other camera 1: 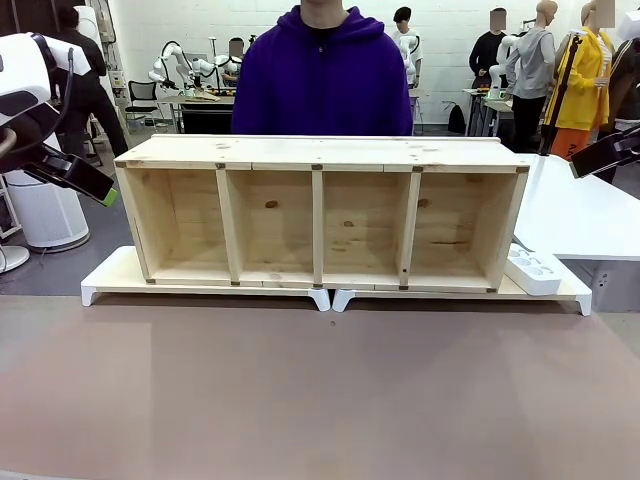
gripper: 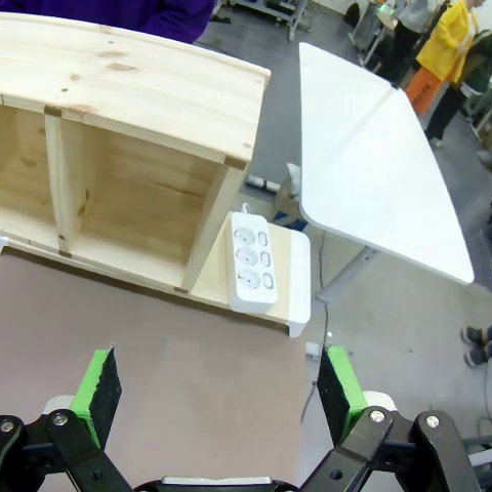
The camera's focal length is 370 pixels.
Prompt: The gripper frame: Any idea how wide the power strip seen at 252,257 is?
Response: 7.5 centimetres

